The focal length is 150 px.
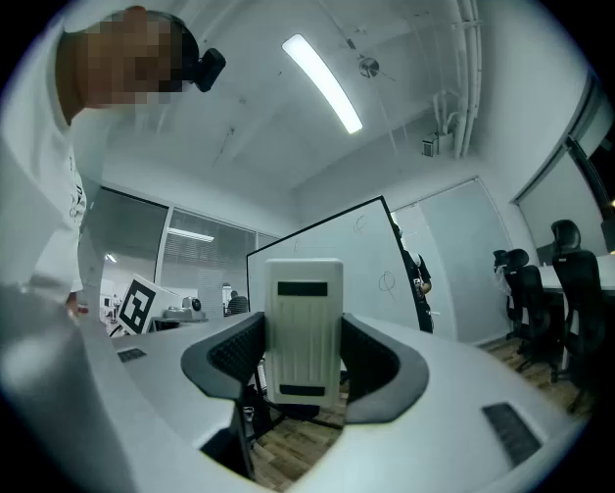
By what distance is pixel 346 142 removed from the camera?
228.1 cm

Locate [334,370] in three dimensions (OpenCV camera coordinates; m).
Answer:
(0.018, 0.083, 0.081)

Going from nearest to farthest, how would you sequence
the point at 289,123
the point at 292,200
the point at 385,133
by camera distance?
1. the point at 289,123
2. the point at 385,133
3. the point at 292,200

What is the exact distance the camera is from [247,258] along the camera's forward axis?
1315mm

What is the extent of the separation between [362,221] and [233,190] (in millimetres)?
2183

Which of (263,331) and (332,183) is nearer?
(263,331)

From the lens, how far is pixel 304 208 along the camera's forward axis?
311.2 cm

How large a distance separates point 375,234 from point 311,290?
73.7cm

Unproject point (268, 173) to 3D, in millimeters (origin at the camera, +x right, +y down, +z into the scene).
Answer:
(-775, -1454, 2731)

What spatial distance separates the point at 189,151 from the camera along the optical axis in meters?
1.64

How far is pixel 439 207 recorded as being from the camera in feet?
5.97

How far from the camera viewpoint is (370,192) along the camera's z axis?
2.38 m

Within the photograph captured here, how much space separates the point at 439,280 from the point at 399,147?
2.37 metres

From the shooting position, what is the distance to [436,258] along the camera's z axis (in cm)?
180.6

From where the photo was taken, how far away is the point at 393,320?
60.3cm

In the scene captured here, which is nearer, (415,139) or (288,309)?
(288,309)

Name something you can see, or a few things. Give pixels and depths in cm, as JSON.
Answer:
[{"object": "ribbed white block", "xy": [304, 327], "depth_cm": 8.8}]
